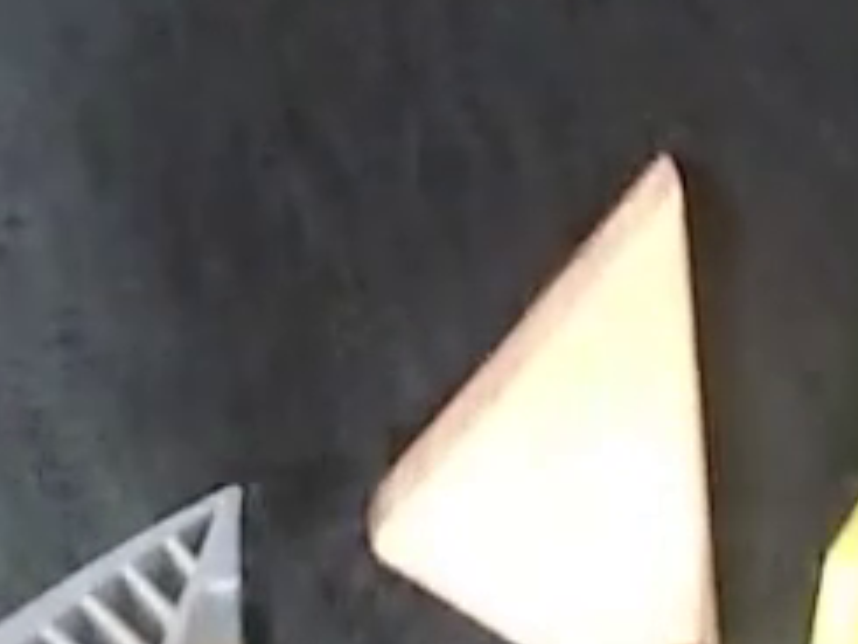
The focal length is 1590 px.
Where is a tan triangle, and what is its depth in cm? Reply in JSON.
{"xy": [583, 477], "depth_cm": 11.7}
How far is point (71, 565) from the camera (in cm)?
12.2
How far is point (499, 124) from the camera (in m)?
0.108
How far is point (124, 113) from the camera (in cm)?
10.8
